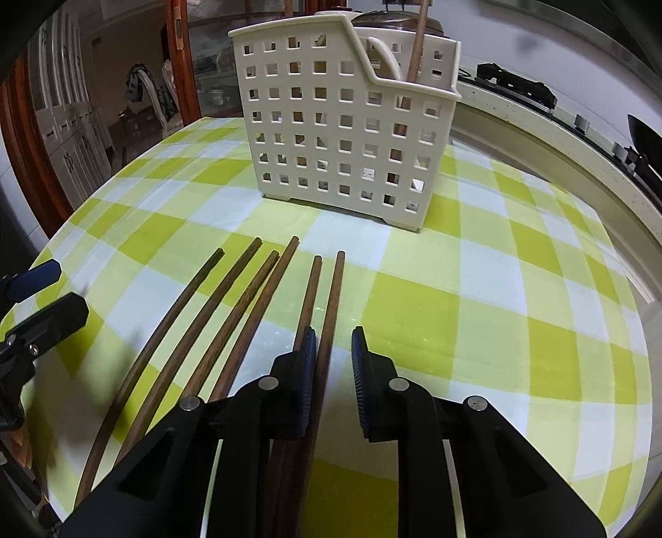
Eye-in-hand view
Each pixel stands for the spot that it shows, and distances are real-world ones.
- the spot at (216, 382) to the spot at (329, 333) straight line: 67 millimeters
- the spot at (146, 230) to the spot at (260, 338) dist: 172 millimeters
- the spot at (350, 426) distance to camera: 104 millimeters
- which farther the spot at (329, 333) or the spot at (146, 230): the spot at (146, 230)
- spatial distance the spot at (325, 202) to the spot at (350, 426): 159 millimeters
